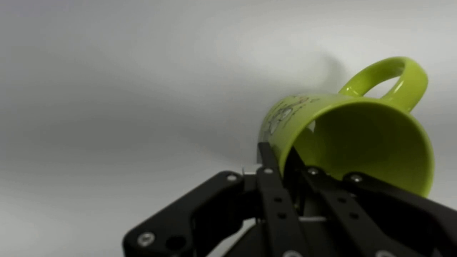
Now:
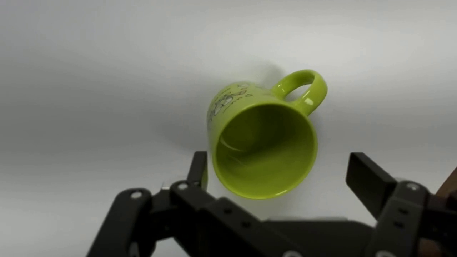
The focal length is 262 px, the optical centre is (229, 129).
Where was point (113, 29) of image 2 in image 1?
[176, 16]
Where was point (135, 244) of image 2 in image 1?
on the gripper
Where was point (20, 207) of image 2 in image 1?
[43, 210]
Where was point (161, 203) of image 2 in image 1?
on the gripper
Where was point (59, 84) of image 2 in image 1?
[106, 74]
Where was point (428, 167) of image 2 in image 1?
out of view
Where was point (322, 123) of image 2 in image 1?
hidden
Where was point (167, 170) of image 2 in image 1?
hidden
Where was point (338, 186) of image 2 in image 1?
hidden
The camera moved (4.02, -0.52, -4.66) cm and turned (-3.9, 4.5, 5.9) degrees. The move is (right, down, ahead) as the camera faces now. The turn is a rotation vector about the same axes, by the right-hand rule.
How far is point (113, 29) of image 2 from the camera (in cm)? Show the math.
Same point in image 1: (176, 16)
Lens distortion: small
Corrected for the turn = (176, 16) rotated by (3.9, -4.5, -5.9) degrees = (139, -1)
Parallax in y = -1 - 29 = -30 px
Pixels from centre = -1 - 129 = -130 px
Depth = (focal length * move down - pixels from centre * move ahead) / parallax = (262 * (-0.52) - (-130) * (-4.66)) / (-30) = (-136.24 - 605.8) / (-30) = -742.04 / (-30) = 24.7 cm
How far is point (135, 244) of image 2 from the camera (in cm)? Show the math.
Same point in image 1: it moves with the camera, so can't triangulate
Depth: about 8.4 cm
